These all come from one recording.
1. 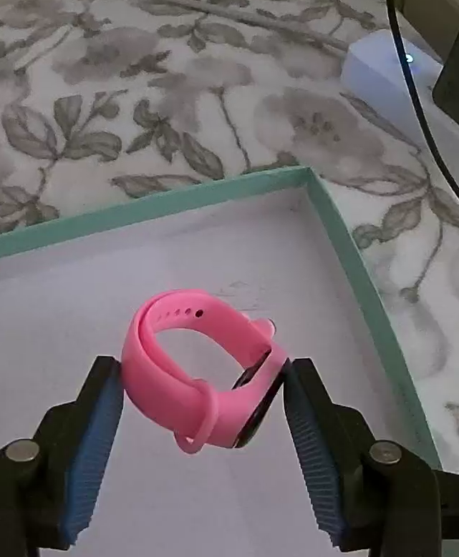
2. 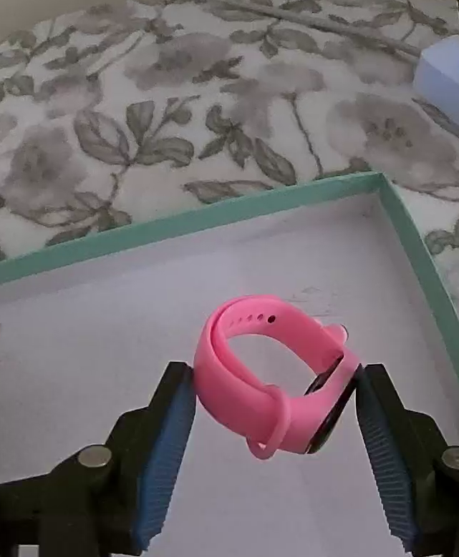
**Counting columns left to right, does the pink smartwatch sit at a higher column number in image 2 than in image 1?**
yes

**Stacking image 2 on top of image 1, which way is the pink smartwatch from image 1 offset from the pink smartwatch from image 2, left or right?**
left

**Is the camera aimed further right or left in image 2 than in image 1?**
left

